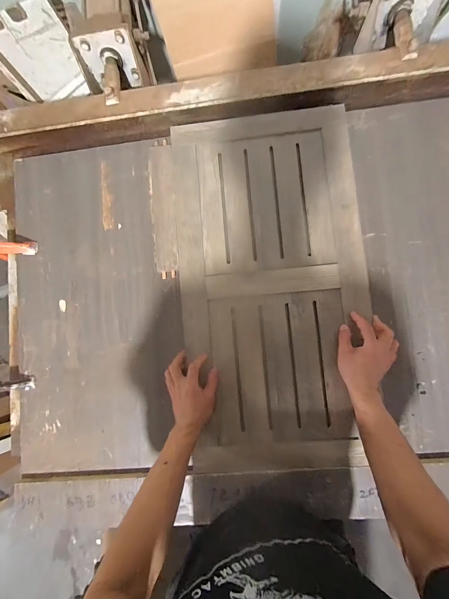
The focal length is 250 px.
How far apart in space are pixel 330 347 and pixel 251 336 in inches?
6.66

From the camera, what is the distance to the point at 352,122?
59.1 centimetres

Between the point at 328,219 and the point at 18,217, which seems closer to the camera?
the point at 328,219

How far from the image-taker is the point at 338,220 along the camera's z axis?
546 mm

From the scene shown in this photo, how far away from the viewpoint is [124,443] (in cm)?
55.1

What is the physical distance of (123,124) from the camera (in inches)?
23.60

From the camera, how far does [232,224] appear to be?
56.7 centimetres

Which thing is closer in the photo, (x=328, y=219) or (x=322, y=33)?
(x=328, y=219)

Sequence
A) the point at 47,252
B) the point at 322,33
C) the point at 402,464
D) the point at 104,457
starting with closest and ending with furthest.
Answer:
the point at 402,464, the point at 104,457, the point at 47,252, the point at 322,33

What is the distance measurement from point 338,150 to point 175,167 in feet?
1.185

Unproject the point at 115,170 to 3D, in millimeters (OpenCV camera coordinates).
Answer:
(-262, -310, 609)

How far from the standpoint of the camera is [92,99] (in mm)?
616

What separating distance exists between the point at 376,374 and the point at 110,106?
0.823m

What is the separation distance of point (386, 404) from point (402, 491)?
203 mm

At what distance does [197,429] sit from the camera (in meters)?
0.467

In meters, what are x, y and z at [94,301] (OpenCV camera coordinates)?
(-0.298, 0.004, 0.584)

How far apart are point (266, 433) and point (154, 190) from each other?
586 millimetres

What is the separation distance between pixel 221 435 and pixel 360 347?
12.94 inches

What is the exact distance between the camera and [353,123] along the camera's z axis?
59.1 centimetres

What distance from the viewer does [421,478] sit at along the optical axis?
352 millimetres

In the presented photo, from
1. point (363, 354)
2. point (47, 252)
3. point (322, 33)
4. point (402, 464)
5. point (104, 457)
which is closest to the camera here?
point (402, 464)

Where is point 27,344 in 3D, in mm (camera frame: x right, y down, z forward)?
(-459, 105, 590)

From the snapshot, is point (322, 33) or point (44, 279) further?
point (322, 33)
